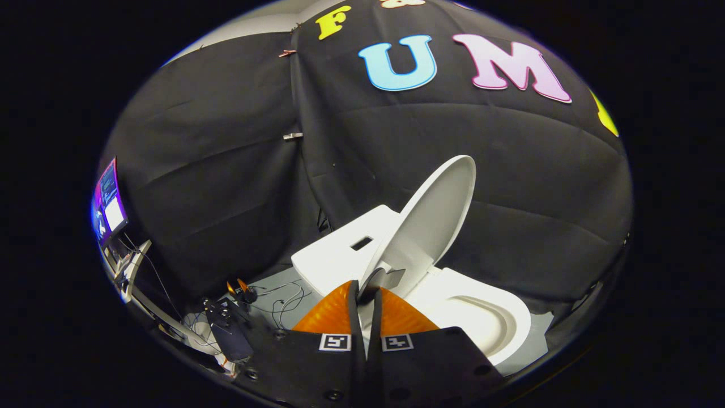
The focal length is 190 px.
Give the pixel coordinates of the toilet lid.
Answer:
(436, 215)

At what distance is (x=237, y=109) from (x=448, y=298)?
1350 millimetres

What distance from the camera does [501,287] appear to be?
646mm

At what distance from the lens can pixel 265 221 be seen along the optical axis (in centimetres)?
101.6

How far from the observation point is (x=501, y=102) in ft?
1.21

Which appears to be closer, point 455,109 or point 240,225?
point 455,109

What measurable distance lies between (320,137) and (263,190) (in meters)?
0.50

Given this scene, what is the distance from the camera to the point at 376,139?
2.555 ft

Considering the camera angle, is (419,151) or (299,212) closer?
(419,151)

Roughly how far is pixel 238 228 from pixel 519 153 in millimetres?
1372

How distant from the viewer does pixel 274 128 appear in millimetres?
889

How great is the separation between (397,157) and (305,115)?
0.67 m

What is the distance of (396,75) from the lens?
54.8cm

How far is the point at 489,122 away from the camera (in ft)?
1.45

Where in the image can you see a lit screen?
(110, 201)

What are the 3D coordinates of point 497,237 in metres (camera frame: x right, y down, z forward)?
(0.512, 0.119, 0.599)

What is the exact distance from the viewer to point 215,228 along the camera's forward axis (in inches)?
31.13

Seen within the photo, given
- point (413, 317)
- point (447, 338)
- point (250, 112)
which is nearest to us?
point (447, 338)

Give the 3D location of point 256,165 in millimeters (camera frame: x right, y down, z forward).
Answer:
(-623, -300, 889)
